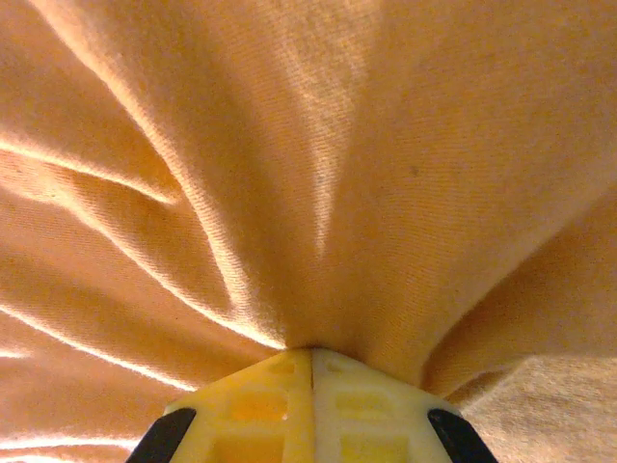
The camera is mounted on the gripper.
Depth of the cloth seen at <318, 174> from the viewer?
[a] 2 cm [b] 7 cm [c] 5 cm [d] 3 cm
[b]
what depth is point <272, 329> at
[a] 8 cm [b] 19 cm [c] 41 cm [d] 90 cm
[a]
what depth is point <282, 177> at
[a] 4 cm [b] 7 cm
[b]
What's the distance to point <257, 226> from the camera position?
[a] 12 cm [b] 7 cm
[b]
